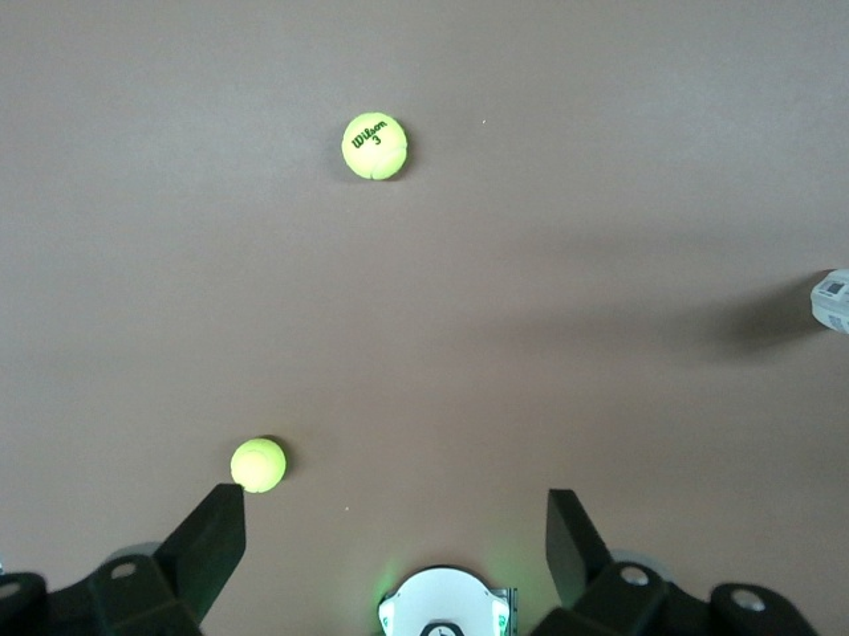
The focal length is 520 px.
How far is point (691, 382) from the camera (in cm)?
64.8
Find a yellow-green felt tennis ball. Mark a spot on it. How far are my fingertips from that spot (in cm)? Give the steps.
Where the fingertips would meet: pixel (396, 517), depth ≈ 16.4 cm
Yellow-green felt tennis ball: pixel (258, 464), depth ≈ 64.0 cm
Ahead = object depth − fingertip depth = 64.0 − 16.4 = 47.6 cm
Right of the fingertips ≈ -20.3 cm
Down from the fingertips ≈ 11.4 cm
Straight-line distance = √(ahead² + right² + down²) = √(47.6² + (-20.3)² + 11.4²) = 53.0 cm
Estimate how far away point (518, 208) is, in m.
0.598
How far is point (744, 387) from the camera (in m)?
0.648
